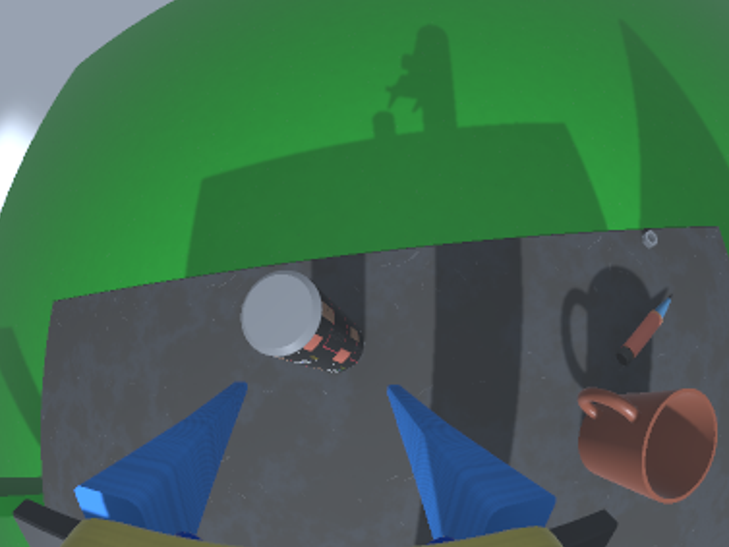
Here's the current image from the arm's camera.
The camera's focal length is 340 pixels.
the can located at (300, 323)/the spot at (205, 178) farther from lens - The spot at (205, 178)
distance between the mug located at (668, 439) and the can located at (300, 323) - 0.3m
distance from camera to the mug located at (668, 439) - 0.2m
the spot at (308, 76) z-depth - 1.5m
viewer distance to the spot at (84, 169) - 1.8m
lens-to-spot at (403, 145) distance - 1.2m
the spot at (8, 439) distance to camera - 1.2m
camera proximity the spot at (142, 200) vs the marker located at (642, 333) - The marker located at (642, 333)
